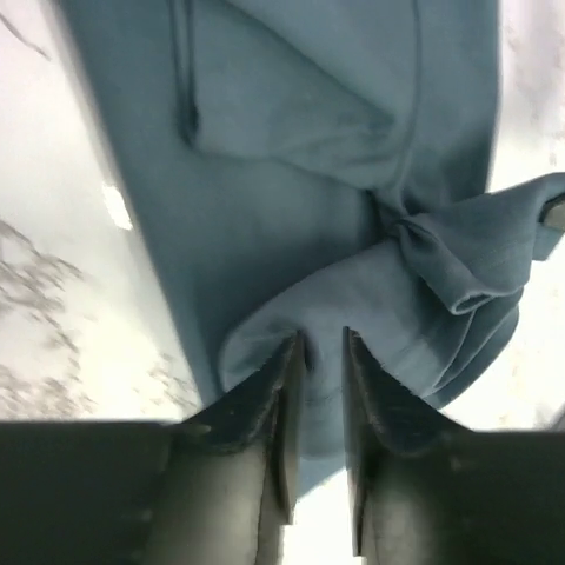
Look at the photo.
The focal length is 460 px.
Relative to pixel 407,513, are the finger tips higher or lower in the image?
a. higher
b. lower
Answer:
a
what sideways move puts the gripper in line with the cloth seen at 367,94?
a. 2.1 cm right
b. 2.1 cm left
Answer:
a
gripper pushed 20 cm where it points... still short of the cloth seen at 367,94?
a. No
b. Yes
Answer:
a
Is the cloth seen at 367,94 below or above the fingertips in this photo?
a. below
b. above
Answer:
b
